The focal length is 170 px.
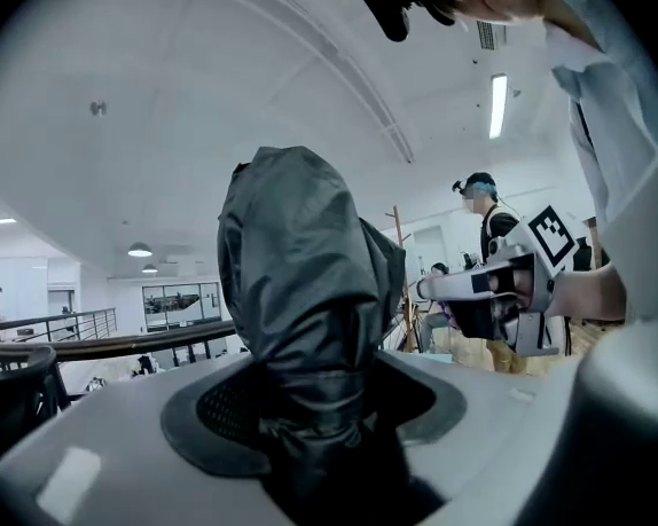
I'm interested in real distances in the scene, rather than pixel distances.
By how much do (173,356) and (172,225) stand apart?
5341 mm

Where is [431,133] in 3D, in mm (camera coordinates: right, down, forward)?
(1912, -2377, 2530)

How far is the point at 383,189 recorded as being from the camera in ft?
11.942

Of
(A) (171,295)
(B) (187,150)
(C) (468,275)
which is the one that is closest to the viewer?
(C) (468,275)

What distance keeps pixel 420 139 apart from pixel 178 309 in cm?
856.7

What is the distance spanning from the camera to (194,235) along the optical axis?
4.712m

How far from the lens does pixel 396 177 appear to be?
3.446 m

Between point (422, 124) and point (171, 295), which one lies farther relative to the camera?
point (171, 295)

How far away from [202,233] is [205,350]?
538.2 cm

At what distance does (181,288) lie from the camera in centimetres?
504.3

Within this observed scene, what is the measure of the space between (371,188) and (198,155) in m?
3.580

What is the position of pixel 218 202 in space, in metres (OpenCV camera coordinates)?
(-2.767, -1.559, 3.765)

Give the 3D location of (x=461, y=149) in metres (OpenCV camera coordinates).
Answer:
(2.616, -2.220, 2.613)

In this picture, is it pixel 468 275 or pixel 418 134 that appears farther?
pixel 418 134

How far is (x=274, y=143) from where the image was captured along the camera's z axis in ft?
8.538

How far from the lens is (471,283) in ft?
0.469

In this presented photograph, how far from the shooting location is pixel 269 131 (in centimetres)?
230.7

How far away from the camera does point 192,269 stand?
5.060m

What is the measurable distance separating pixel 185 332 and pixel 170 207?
176.02 inches

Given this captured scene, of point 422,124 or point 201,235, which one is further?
point 201,235

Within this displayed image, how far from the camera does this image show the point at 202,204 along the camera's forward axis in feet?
11.831

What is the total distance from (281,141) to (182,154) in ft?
5.781

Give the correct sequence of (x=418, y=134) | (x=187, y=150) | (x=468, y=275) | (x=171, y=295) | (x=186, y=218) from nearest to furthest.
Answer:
(x=468, y=275), (x=187, y=150), (x=418, y=134), (x=186, y=218), (x=171, y=295)
